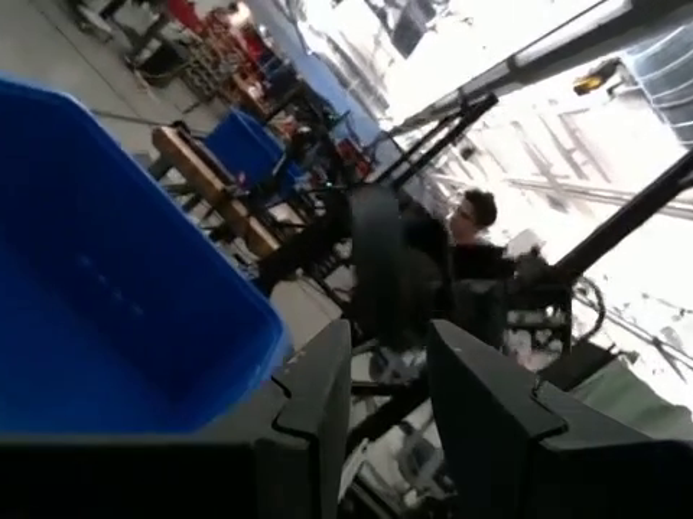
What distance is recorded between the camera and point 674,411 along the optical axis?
8.198ft

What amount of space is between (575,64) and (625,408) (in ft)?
6.412

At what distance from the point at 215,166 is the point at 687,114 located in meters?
2.201

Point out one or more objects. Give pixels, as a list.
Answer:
- person (477, 216)

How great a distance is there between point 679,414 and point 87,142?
9.905ft

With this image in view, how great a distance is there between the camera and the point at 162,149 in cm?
179.2

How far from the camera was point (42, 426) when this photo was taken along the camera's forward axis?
1.619 feet

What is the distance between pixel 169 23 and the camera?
5108 mm

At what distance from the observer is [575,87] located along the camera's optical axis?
3258mm

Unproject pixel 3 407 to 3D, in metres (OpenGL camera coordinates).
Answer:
(-0.346, -0.150, -0.473)

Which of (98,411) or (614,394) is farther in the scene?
(614,394)

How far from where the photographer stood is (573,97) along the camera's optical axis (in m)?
3.513

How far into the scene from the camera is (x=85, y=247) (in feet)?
2.090

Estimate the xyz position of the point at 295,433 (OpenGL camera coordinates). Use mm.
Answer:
(-6, -22, -59)

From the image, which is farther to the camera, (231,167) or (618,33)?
(231,167)

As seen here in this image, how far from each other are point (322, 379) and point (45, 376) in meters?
0.586

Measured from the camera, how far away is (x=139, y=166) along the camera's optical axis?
2.036 feet

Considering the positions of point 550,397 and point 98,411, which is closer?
point 550,397
